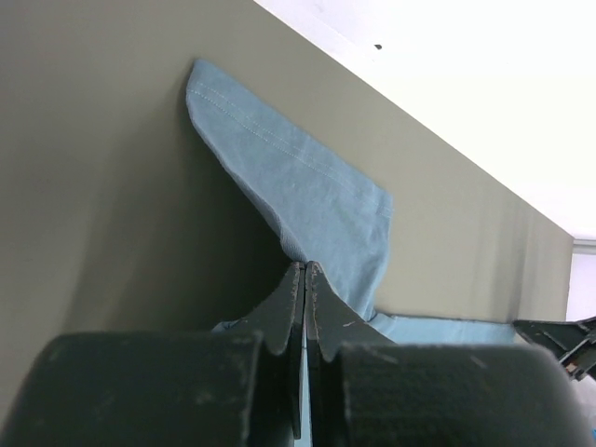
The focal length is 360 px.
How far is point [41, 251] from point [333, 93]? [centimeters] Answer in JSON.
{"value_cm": 21.5}
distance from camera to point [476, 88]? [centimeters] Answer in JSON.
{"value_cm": 29.1}
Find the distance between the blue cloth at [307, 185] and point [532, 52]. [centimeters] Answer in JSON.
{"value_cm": 17.3}
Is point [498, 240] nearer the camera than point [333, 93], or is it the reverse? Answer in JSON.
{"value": "point [333, 93]"}
